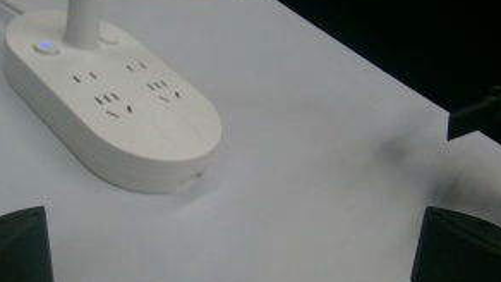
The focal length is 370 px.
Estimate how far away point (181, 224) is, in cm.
23.2
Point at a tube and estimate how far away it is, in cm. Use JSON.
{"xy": [83, 18], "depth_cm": 24.6}
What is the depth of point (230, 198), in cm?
26.2
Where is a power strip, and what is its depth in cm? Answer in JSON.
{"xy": [114, 98], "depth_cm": 23.9}
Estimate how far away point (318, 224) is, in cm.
27.4
